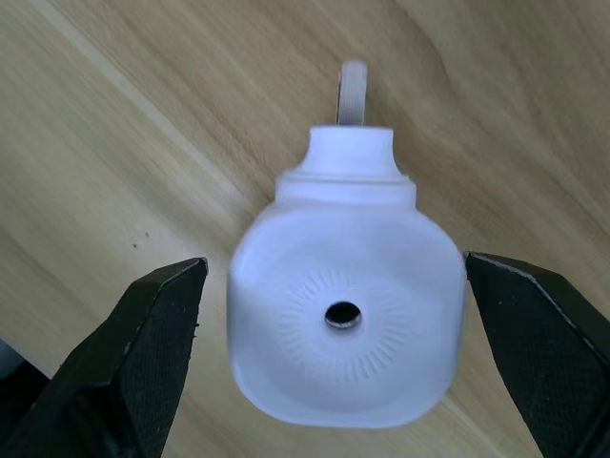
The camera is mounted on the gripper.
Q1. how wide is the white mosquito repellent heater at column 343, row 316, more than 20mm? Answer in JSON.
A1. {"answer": true}

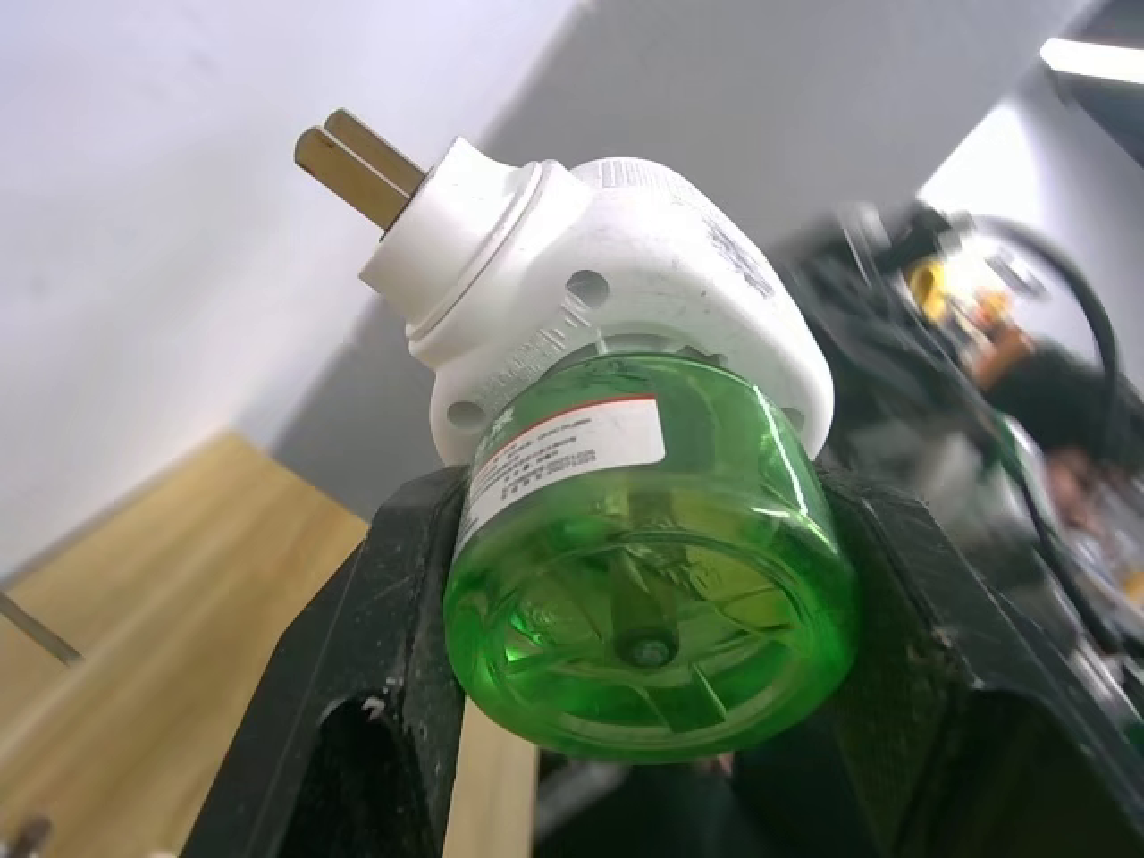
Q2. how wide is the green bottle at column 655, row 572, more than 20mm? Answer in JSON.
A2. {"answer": true}

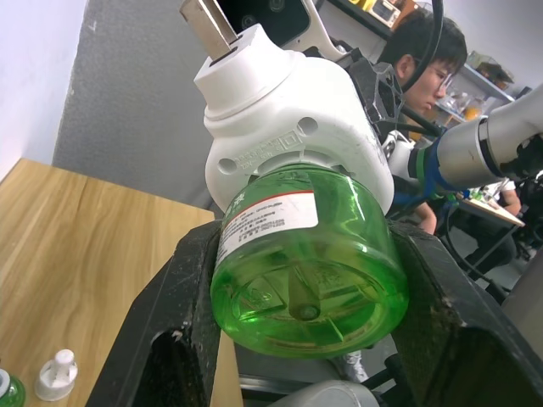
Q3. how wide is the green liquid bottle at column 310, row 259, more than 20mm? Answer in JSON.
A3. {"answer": true}

